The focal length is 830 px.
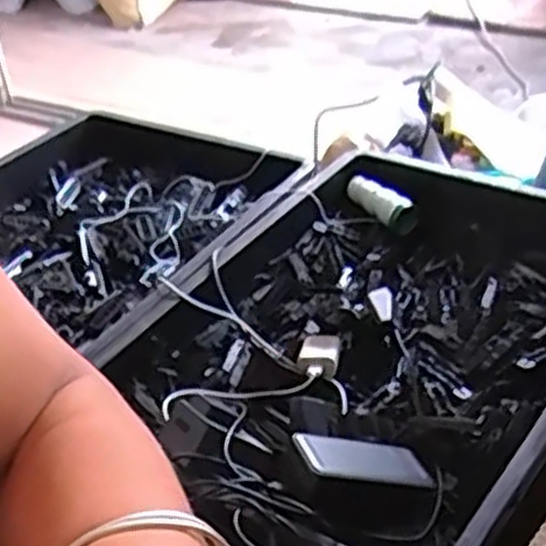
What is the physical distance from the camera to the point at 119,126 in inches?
50.25

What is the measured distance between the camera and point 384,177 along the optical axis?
112.1 centimetres

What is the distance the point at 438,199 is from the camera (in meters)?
1.074

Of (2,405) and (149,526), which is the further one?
(2,405)

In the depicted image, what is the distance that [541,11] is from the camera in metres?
2.461

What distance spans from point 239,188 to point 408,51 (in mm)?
1302

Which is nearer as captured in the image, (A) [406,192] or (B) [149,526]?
(B) [149,526]

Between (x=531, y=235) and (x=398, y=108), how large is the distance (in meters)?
0.384

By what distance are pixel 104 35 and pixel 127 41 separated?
0.095m

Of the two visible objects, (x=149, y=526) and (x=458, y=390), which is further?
(x=458, y=390)

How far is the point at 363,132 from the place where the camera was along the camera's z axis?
133.7 cm

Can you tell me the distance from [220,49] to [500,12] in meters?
0.881

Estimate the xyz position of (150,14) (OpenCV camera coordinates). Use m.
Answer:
(-0.376, -0.788, 2.704)

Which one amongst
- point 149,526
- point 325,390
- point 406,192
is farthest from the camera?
point 406,192

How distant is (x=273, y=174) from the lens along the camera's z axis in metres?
1.136

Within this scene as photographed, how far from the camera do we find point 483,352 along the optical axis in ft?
2.821

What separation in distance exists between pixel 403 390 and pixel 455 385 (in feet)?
0.174

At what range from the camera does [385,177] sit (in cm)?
111.9

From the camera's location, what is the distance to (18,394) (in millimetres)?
259

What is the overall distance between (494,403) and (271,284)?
30.9 centimetres

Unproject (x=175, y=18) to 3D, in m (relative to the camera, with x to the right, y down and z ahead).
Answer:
(-0.289, -0.749, 2.605)

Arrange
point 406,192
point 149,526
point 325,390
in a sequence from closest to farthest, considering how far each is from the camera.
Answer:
point 149,526, point 325,390, point 406,192

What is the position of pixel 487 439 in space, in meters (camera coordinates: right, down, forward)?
(0.199, 0.155, 0.758)
